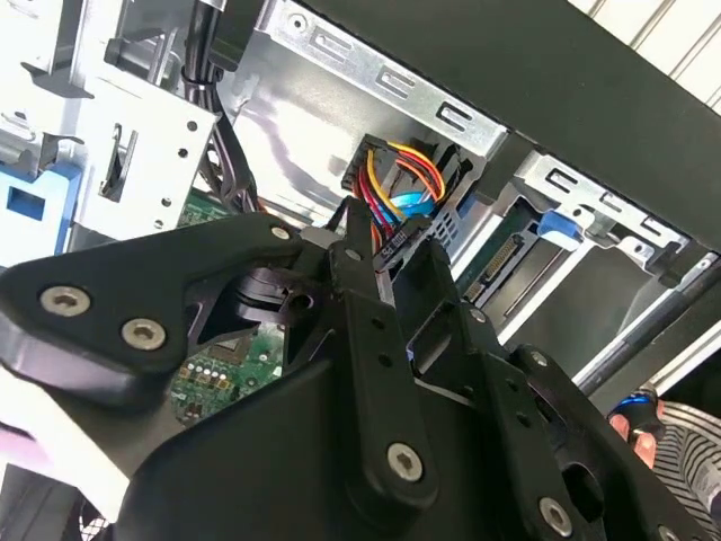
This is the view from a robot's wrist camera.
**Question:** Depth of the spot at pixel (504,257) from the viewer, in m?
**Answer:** 0.19 metres

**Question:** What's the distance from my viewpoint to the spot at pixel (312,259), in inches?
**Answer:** 5 inches

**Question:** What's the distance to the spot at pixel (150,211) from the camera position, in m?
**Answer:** 0.16 metres

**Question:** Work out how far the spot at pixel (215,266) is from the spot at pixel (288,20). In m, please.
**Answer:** 0.08 metres

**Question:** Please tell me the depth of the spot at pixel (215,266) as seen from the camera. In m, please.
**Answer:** 0.09 metres

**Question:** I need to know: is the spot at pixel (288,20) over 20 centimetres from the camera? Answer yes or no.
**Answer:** no

